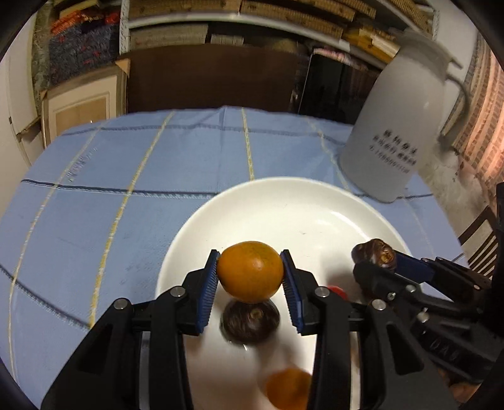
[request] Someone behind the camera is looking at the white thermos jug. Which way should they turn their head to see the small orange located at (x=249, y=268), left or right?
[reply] left
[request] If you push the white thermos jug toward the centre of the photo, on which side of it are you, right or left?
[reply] right
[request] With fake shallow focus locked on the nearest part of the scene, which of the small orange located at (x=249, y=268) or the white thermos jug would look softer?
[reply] the white thermos jug
